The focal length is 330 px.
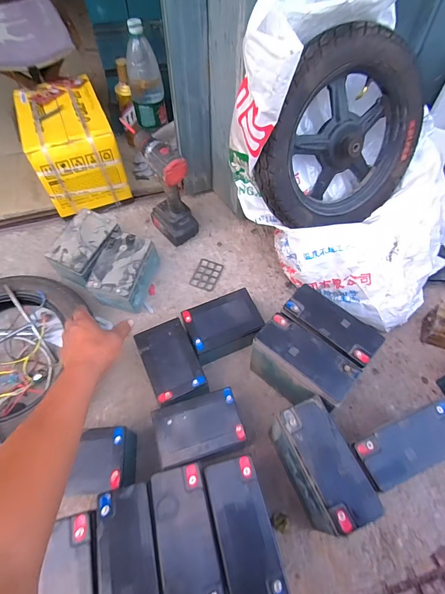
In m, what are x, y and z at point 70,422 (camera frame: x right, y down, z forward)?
(-0.176, 0.144, 0.385)

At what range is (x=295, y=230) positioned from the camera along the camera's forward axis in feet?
2.202

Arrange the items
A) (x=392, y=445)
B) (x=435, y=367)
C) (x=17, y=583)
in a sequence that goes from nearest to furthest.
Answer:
(x=17, y=583) < (x=392, y=445) < (x=435, y=367)

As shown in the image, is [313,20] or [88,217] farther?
[88,217]

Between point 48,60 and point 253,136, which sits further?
point 48,60

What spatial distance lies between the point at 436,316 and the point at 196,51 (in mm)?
747

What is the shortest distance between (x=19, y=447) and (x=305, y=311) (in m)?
0.468

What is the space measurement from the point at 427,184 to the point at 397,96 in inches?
7.39

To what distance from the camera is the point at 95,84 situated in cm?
140.3

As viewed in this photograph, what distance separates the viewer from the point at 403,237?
0.678m

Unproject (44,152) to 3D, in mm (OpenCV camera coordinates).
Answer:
(-388, -314, 724)

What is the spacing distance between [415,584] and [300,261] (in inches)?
24.15

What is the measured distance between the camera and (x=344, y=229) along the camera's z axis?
26.37 inches

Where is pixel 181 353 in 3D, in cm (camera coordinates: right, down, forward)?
(-8.0, 11.0, 64.5)

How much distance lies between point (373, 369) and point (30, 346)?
2.494ft

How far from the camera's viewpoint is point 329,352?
571 mm

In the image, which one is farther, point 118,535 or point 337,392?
point 337,392

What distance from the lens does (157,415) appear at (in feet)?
1.930

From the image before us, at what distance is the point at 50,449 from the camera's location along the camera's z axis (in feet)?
1.106

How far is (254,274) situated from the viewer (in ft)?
2.767

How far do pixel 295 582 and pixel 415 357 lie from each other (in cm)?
50.4

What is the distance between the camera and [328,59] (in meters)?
0.529

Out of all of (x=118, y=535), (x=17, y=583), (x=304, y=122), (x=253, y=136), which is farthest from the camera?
(x=304, y=122)
